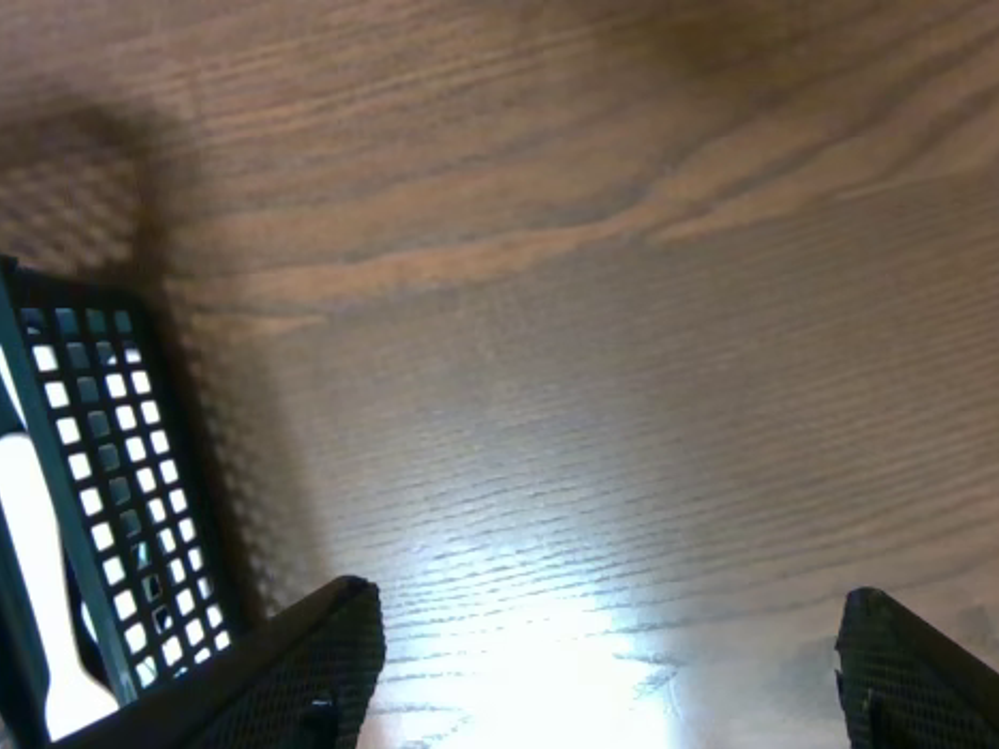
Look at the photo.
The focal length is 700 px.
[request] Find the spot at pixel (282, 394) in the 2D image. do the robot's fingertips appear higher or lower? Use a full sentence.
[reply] The robot's fingertips are lower in the 2D image.
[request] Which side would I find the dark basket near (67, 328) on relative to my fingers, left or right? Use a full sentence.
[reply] In the photo, the dark basket is found to the left of the gripper.
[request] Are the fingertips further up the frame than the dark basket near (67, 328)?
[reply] No.
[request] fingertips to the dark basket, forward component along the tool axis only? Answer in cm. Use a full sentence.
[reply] Measured along the approach axis, the fingertips are short of the dark basket by 14.9 centimeters.
